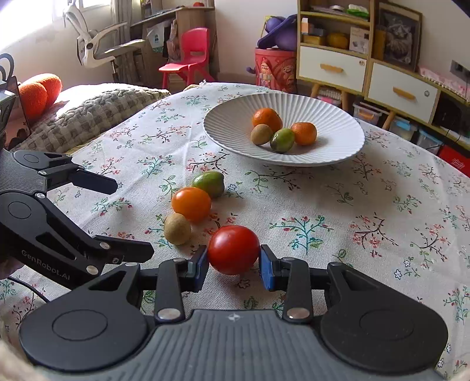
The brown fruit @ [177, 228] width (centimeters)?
2.3 centimeters.

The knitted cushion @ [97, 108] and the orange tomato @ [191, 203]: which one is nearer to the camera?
The orange tomato.

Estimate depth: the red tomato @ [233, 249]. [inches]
5.0 inches.

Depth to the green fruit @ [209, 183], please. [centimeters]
20.7 centimeters.

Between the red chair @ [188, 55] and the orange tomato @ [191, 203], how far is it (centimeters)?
153.9 centimeters.

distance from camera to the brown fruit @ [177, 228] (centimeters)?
17.3 centimeters.

